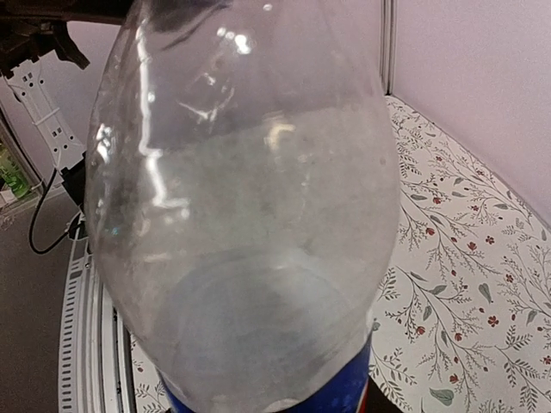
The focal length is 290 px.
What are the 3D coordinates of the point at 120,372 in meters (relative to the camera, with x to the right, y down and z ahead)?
(-0.209, 0.224, 0.312)

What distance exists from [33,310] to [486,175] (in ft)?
2.983

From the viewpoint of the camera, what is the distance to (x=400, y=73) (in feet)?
2.320

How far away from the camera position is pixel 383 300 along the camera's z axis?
352mm

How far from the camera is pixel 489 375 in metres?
0.250

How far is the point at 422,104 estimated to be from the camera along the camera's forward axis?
671mm

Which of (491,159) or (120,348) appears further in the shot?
(491,159)

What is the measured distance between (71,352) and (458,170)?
0.751 m

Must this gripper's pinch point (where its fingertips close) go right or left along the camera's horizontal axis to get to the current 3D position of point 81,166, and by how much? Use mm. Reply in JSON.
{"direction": "left", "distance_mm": 331}

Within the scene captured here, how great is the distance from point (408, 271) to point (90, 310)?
48.6cm

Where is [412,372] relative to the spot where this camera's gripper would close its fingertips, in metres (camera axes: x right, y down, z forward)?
(0.158, 0.143, 0.186)

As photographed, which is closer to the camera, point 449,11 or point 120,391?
point 120,391

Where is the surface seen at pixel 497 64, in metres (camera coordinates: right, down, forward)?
(0.421, -0.267, 0.406)

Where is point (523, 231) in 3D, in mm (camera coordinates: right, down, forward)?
(428, 45, 382)

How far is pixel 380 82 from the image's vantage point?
0.771m

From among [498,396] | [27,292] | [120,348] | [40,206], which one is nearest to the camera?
[498,396]

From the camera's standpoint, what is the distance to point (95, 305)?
389 mm

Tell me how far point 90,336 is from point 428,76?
2.854 ft

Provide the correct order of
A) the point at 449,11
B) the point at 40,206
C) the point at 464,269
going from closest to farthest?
the point at 464,269, the point at 449,11, the point at 40,206

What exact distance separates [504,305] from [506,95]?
1.255ft

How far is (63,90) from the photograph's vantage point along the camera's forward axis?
0.519 m

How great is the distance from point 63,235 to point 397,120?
80.7cm

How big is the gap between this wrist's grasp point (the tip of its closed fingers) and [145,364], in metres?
0.326

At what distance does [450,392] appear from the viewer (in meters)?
0.250

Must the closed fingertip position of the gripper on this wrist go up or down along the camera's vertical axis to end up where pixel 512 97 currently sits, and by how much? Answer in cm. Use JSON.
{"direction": "up", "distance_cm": 25.3}

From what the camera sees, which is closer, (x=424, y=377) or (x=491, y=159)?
(x=424, y=377)

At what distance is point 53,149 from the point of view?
0.371 m
